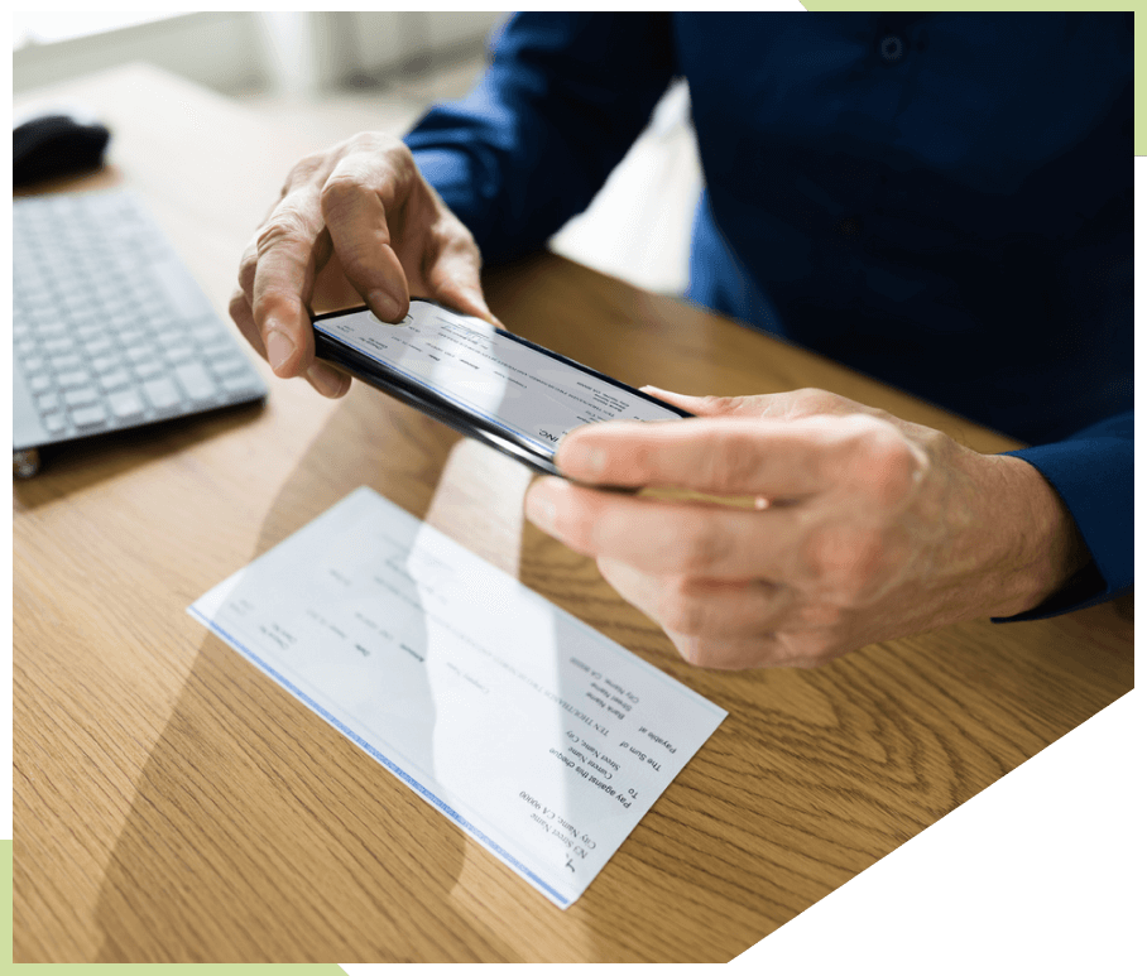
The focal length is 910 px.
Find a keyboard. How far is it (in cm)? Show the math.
Location: (108, 326)
Edge pixels: (37, 197), (161, 419)
Span in pixels = √((161 - 37)² + (419 - 197)²) = 254 px
Physical span ≈ 11.2 cm
Distance from the camera = focal length · physical span / span in pixels = 910 · 11.2 / 254 = 40.1 cm
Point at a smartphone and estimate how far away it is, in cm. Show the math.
Location: (481, 378)
Edge pixels: (315, 328), (690, 416)
Span in pixels = √((690 - 315)² + (416 - 328)²) = 385 px
Physical span ≈ 12.4 cm
Distance from the camera = focal length · physical span / span in pixels = 910 · 12.4 / 385 = 29.3 cm
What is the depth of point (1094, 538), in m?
0.296
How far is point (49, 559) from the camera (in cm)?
32.4
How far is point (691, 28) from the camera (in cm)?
47.6
